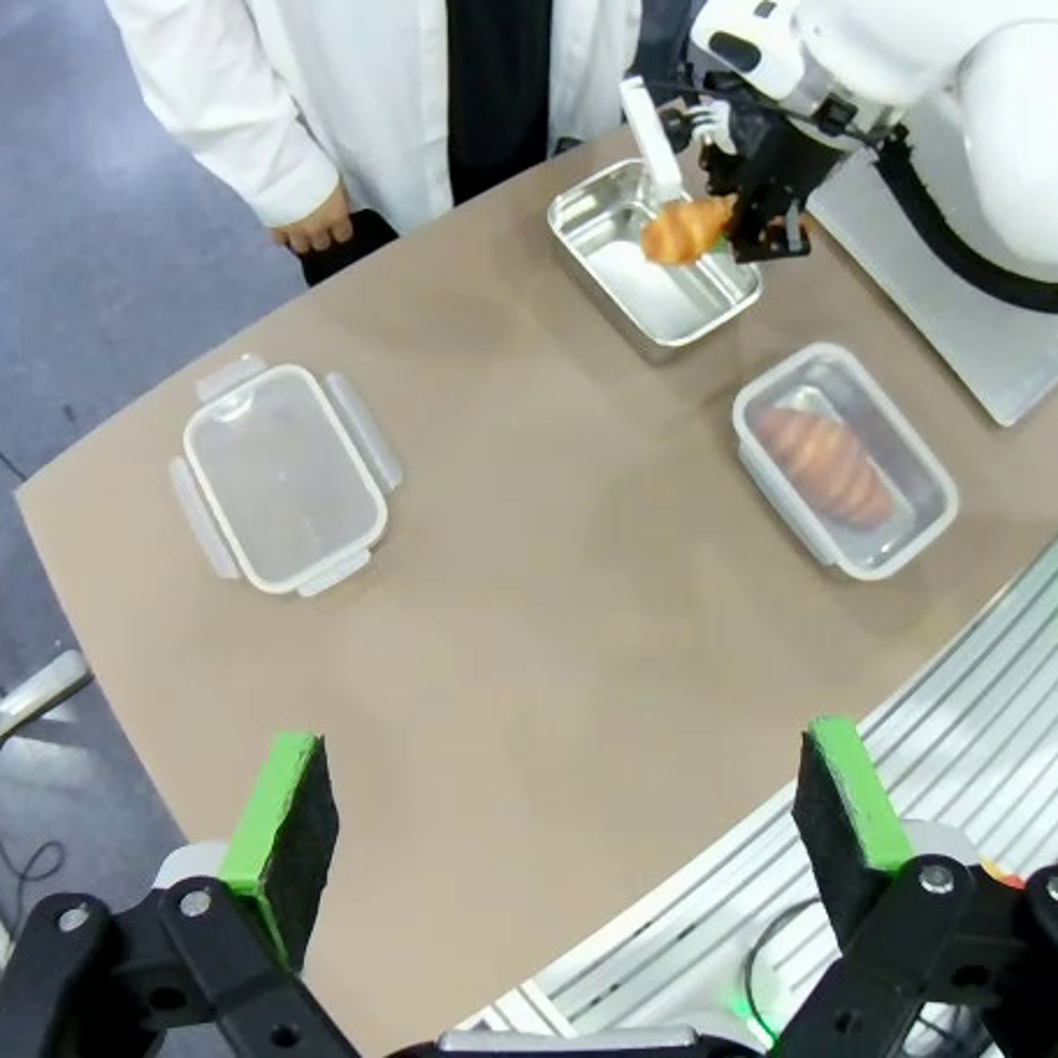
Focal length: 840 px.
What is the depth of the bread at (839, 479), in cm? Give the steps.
Real size ≈ 13.0 cm
Edge pixels: (784, 409), (876, 525)
Size in pixels = √((876 - 784)² + (525 - 409)²) = 148 px
Distance from the camera = focal length · real size / size in pixels = 840 · 13.0 / 148 = 73.8 cm
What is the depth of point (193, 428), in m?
0.686
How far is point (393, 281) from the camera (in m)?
0.747
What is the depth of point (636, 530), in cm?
69.3
